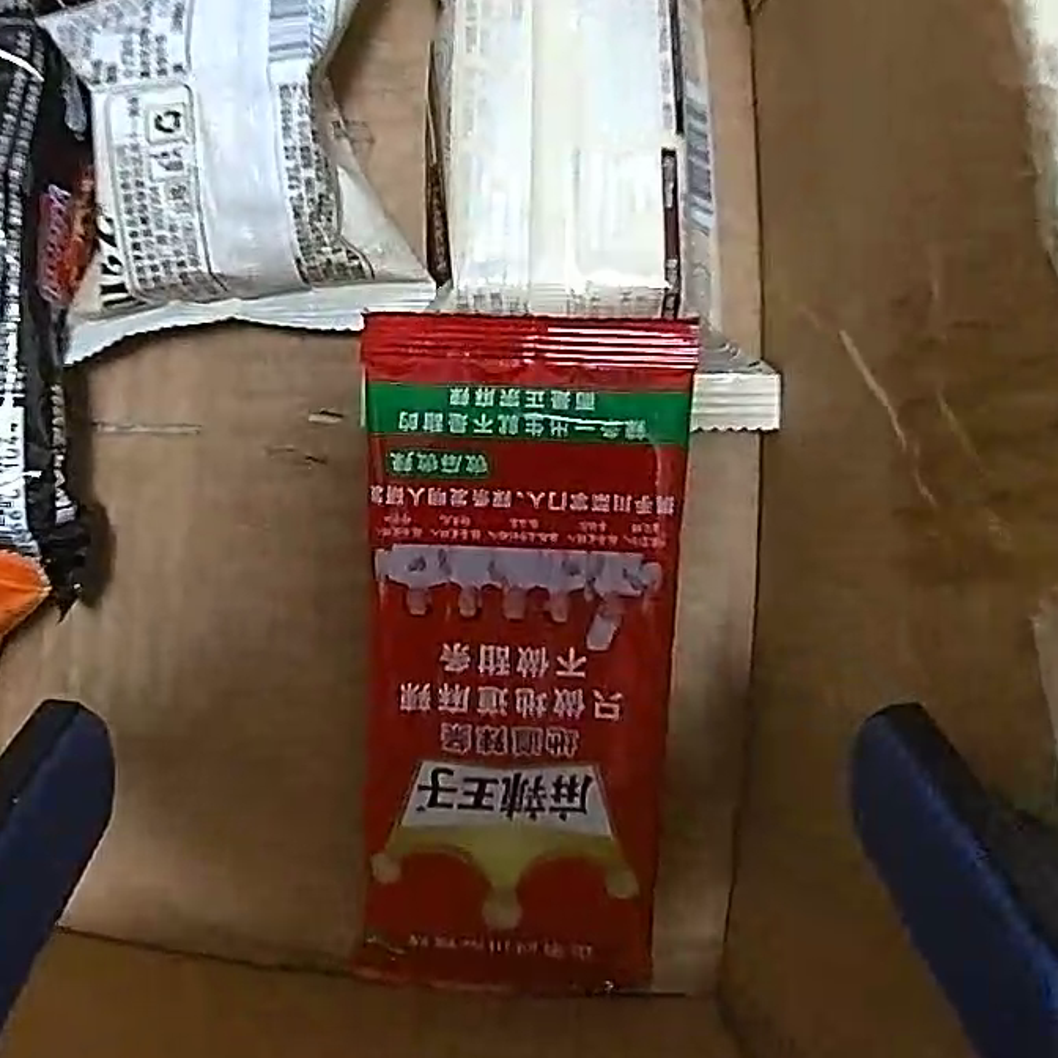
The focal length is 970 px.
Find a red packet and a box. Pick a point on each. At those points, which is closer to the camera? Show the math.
Red packet: at (526, 635), depth ~ 17.1 cm
Box: at (912, 351), depth ~ 13.0 cm
Comparison: 13.0 < 17.1
Closer: box
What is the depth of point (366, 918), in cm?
17.5
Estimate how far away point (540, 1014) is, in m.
0.17
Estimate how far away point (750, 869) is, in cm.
17.0
